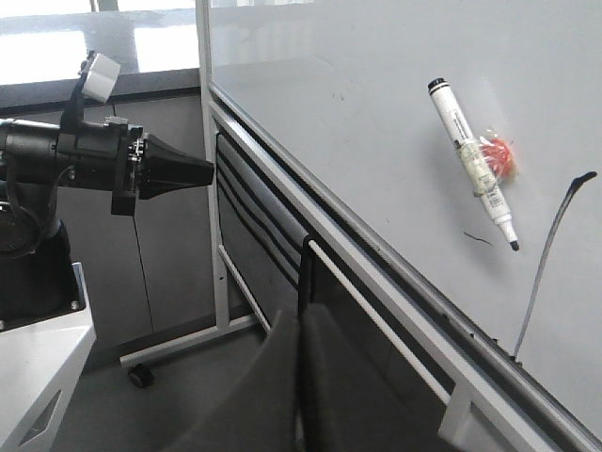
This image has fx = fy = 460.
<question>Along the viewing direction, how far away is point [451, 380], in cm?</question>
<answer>Around 7.8 cm</answer>
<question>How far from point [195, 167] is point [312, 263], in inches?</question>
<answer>Around 11.4 in</answer>
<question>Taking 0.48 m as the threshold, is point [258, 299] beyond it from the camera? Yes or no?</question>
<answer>Yes</answer>
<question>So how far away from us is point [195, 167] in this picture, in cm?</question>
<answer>Around 45.1 cm</answer>
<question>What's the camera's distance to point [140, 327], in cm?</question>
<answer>Around 122.7 cm</answer>
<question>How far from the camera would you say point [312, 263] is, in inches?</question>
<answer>Around 27.1 in</answer>
